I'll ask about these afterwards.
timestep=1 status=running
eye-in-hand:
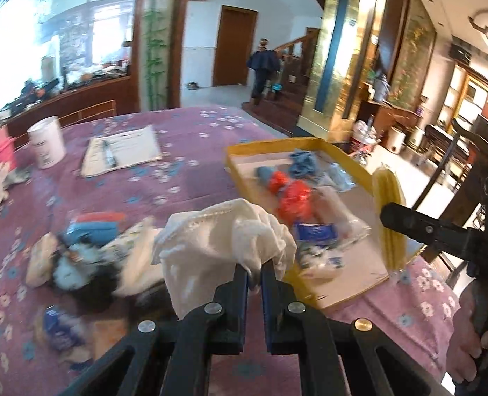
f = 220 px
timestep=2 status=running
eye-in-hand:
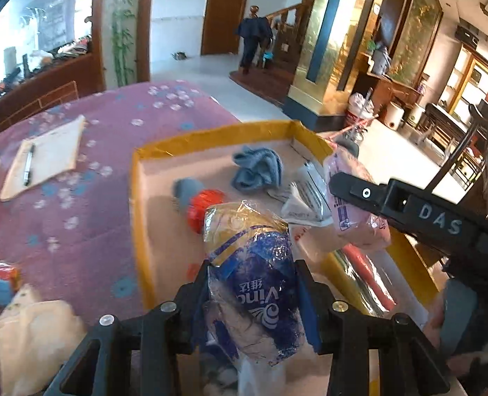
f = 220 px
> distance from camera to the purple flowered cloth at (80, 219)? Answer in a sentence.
The depth is 20.2cm.
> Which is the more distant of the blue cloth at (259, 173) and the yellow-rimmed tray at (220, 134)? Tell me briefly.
Farther: the yellow-rimmed tray
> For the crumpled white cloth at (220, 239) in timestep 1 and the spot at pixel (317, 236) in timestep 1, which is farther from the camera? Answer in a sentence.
The spot at pixel (317, 236) in timestep 1 sits farther back.
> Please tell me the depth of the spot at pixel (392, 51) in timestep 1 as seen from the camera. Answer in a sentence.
It's roughly 184.8cm from the lens.
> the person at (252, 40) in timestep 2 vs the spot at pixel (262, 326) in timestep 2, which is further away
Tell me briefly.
The person at (252, 40) in timestep 2, I'd say.
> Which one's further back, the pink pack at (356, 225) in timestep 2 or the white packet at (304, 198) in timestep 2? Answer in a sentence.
I'd go with the white packet.
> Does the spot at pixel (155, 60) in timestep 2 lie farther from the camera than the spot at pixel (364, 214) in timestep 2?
yes
